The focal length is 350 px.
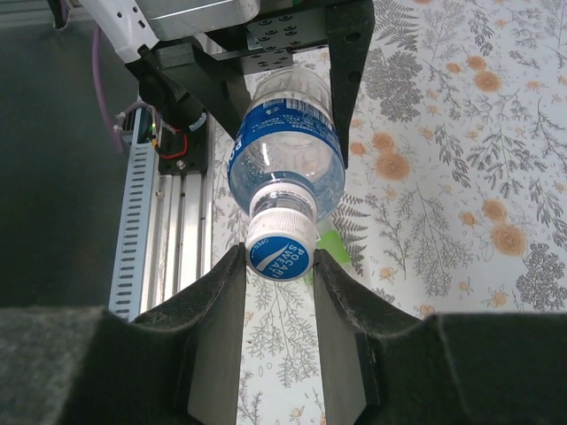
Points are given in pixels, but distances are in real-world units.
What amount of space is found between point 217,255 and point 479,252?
1.091ft

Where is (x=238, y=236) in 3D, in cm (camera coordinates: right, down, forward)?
(-6.1, 3.4, 46.2)

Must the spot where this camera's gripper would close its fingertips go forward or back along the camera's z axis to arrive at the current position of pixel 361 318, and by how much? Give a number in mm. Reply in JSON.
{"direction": "back", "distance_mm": 73}

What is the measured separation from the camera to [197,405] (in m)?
0.072

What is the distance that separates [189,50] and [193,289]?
13.1cm

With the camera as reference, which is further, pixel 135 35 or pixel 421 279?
pixel 421 279

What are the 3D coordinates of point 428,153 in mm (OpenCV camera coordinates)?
(204, -82, 495)

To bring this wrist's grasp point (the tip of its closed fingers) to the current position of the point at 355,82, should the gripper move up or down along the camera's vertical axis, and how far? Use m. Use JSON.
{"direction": "up", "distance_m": 0.093}

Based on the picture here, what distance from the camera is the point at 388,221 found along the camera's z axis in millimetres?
457

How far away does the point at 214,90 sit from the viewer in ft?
0.663

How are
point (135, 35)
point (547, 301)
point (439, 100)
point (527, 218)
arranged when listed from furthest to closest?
point (439, 100)
point (527, 218)
point (547, 301)
point (135, 35)

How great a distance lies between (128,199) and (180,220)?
0.085m

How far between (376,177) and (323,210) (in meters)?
0.318

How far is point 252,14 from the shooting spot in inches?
4.86

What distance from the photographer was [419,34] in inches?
23.19

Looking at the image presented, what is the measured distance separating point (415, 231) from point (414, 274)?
57mm

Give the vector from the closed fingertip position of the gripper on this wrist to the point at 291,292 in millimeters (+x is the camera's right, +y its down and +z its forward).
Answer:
(9, 81, 279)

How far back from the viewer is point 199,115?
0.518 m

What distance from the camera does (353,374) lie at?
0.069 meters

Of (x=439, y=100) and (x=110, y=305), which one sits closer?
(x=110, y=305)

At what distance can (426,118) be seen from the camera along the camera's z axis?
0.519 metres

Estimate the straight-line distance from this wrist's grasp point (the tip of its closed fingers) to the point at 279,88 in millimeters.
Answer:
110

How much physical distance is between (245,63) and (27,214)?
17.61 inches

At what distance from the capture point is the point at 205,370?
74mm

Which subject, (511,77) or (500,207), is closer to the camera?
(500,207)

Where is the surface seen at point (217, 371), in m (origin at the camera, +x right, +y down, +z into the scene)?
(-0.017, 0.040, 0.087)

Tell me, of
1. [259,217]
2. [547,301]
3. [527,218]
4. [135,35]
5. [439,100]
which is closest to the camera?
[259,217]
